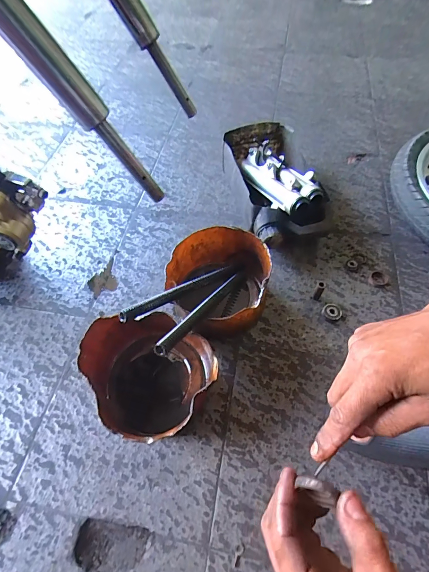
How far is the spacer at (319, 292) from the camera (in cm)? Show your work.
Opposite edges: (323, 282), (314, 300)
True span ~ 3.9 cm
Span in the image = sqrt((323 - 314)**2 + (300 - 282)**2) = 20 px
Focal length ~ 320 px
Depth = focal length * true span / span in the image = 320 * 3.9 / 20 = 62.4 cm
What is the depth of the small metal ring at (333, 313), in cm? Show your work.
Opposite edges: (321, 312), (342, 312)
True span ~ 4.1 cm
Span in the image = 342 - 321 = 21 px
Depth = focal length * true span / span in the image = 320 * 4.1 / 21 = 62.5 cm
